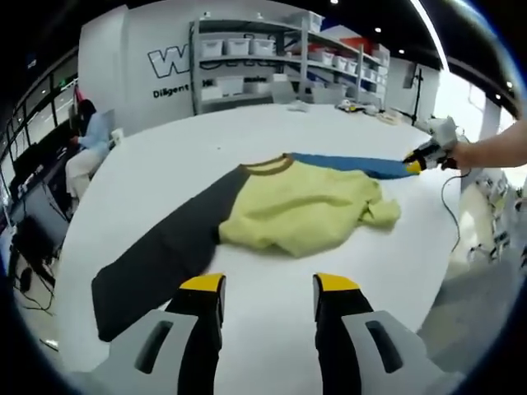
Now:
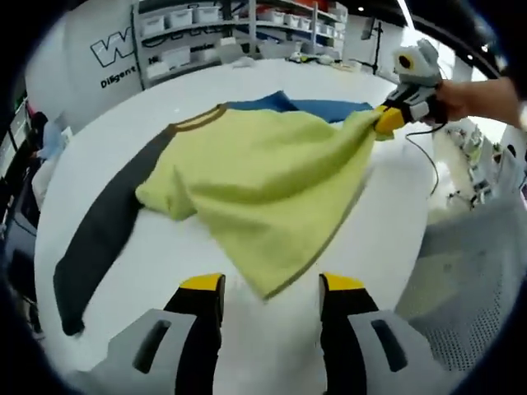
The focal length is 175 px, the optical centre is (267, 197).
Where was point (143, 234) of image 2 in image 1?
[222, 263]
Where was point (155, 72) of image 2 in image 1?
[208, 95]
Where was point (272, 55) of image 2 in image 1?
[321, 99]
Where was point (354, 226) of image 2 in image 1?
[390, 278]
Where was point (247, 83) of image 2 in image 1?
[305, 132]
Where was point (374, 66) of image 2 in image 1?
[413, 116]
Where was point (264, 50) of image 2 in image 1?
[315, 94]
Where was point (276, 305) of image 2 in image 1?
hidden
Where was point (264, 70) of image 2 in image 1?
[317, 117]
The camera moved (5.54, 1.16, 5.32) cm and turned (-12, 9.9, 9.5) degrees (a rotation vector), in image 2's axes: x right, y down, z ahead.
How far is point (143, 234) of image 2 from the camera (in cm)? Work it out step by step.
In image 1: (222, 263)
Lens distortion: too large to triangulate
Estimated depth ≈ 15.7 cm
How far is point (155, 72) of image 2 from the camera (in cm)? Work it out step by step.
In image 1: (208, 95)
Lens distortion: too large to triangulate
Estimated depth ≈ 125.1 cm
